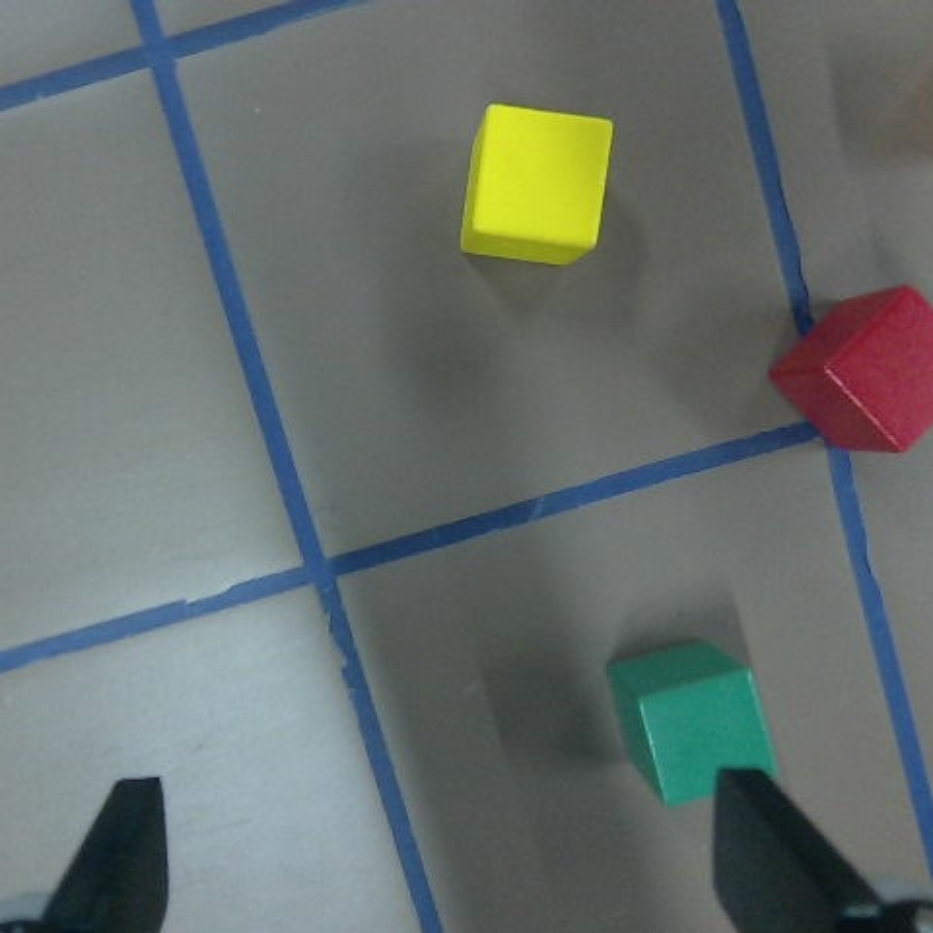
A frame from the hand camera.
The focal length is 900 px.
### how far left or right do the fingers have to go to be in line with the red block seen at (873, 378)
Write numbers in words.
right one hundred eighty-eight millimetres

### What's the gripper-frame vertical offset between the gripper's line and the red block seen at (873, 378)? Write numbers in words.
up seventy-one millimetres

